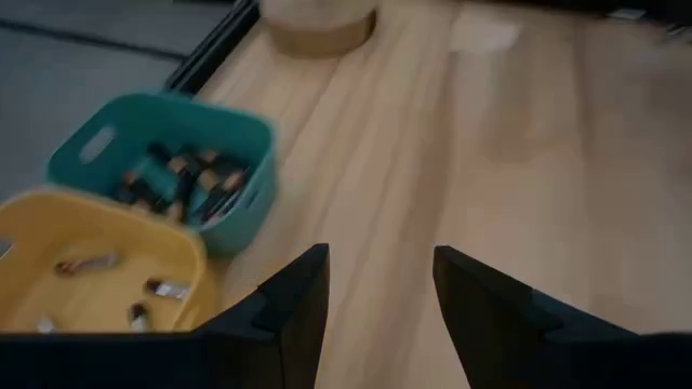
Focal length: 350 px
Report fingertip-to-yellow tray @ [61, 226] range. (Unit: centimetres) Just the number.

25.8

